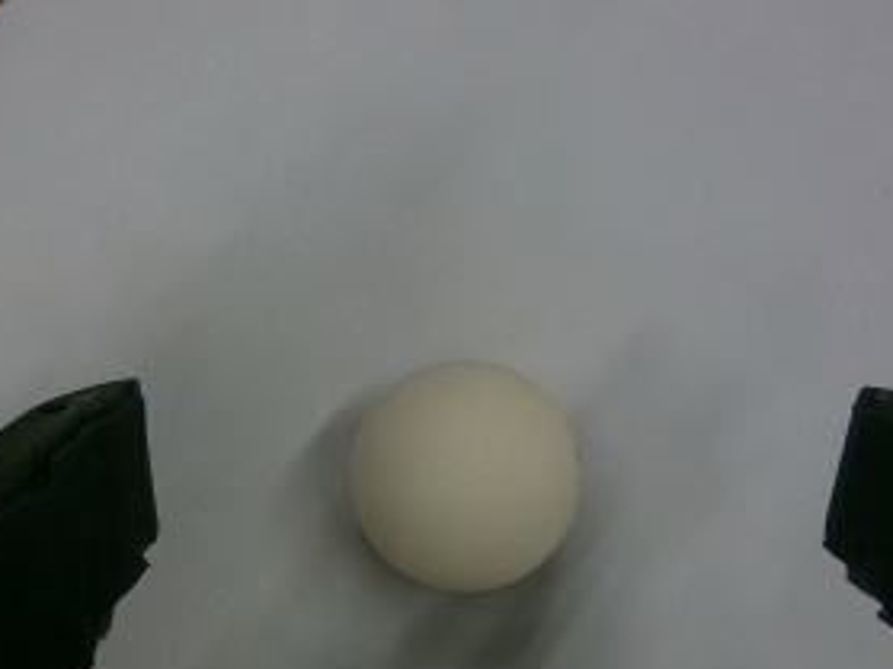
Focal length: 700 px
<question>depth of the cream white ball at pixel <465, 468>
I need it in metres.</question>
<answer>0.106 metres</answer>
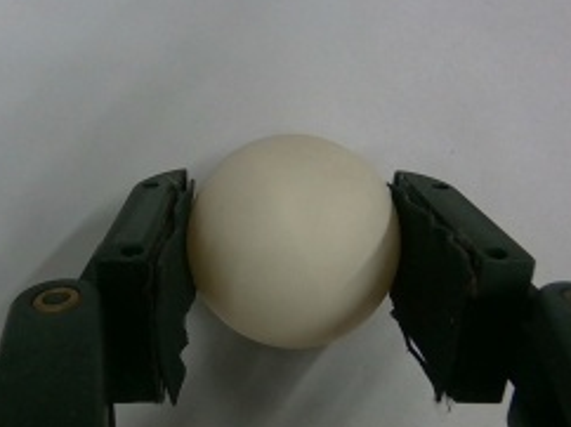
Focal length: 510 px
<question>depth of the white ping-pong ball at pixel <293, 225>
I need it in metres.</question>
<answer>0.073 metres</answer>
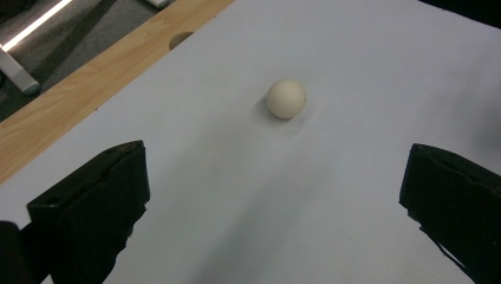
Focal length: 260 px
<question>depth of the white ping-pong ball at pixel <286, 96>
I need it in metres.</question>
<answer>0.250 metres</answer>
